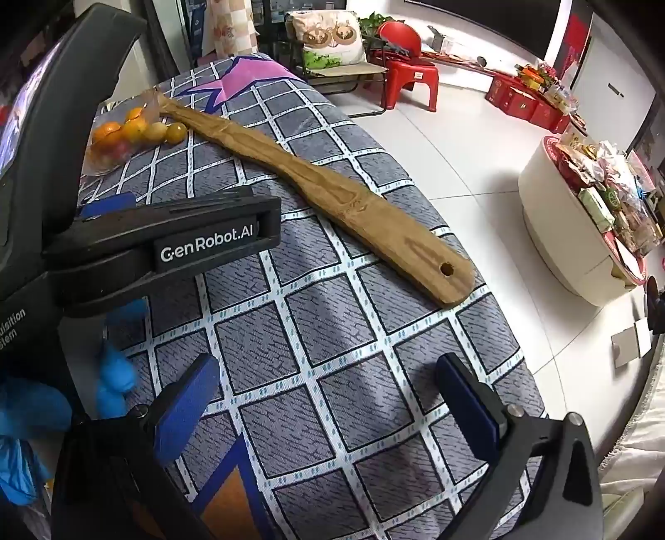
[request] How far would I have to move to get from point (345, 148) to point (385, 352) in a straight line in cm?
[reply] 16.1 cm
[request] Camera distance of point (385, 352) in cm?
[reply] 12.7 cm
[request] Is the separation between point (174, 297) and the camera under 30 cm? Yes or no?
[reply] yes
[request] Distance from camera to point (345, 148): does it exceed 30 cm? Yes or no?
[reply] no
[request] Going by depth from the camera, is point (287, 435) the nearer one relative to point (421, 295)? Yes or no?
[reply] yes
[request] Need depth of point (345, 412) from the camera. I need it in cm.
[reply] 11.5 cm
